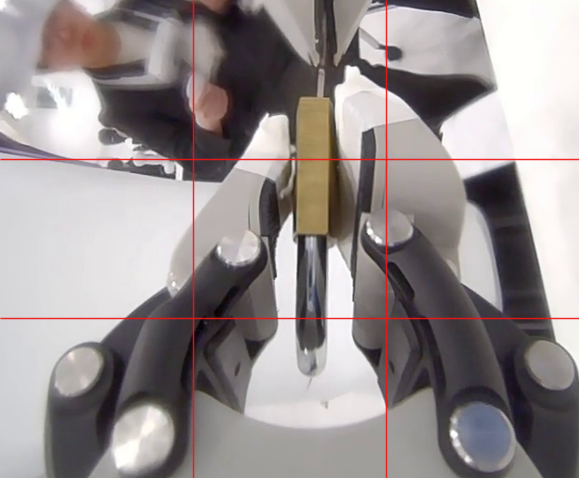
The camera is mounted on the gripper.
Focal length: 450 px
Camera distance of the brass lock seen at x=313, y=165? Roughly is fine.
4 inches

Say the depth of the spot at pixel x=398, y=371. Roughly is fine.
3 inches

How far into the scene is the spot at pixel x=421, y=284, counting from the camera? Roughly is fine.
3 inches

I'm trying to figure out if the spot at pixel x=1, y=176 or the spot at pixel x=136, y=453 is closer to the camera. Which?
The spot at pixel x=136, y=453

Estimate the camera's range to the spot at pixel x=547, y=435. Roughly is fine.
3 inches

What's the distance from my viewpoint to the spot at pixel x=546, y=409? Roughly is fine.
3 inches

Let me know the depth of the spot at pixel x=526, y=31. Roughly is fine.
12 inches

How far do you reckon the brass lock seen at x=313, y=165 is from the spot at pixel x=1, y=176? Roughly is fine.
13 inches

